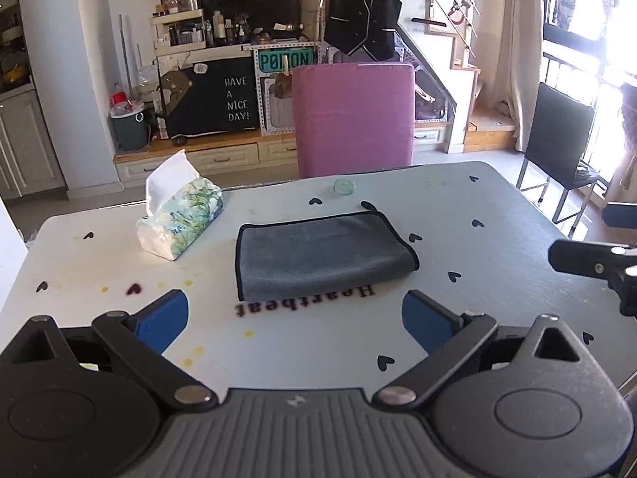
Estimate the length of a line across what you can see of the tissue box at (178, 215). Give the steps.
Real size ≈ 8.8 cm
Edges: (167, 200), (196, 237)
Apparent size = √((196 − 167)² + (237 − 200)²) = 47 px
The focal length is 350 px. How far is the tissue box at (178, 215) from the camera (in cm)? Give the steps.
Distance = focal length × real size ÷ apparent size = 350 × 8.8 ÷ 47 = 65.5 cm
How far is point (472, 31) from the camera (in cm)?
200.9
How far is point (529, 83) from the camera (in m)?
2.31
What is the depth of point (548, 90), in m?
1.37
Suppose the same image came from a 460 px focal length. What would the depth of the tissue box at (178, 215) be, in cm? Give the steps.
Distance = focal length × real size ÷ apparent size = 460 × 8.8 ÷ 47 = 86.1 cm
